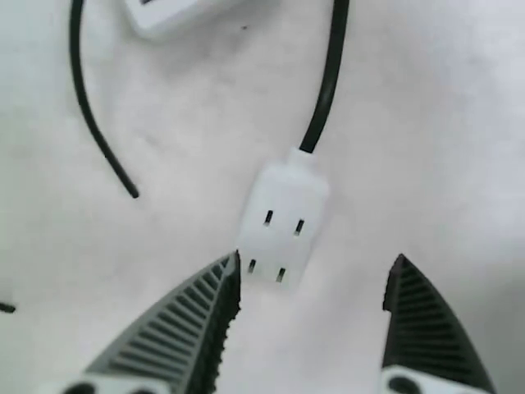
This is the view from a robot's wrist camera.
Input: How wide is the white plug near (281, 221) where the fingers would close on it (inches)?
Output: 1.3 in
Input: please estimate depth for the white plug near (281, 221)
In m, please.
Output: 0.163 m
